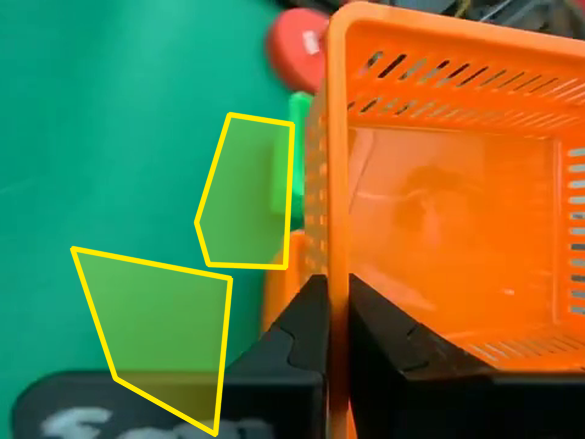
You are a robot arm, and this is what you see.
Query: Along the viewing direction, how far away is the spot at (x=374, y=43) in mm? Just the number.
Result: 100
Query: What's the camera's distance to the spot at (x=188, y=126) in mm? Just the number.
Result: 374
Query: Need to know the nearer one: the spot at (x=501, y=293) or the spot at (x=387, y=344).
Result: spot at (x=387, y=344)
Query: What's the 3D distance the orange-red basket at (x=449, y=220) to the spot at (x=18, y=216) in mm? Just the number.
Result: 273
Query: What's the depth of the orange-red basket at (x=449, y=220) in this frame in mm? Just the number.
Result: 172
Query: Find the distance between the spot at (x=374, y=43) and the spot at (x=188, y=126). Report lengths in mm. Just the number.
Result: 301
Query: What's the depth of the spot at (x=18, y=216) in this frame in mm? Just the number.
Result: 267
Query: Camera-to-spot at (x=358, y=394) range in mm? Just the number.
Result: 81
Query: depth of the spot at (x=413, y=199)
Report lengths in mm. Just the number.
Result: 169
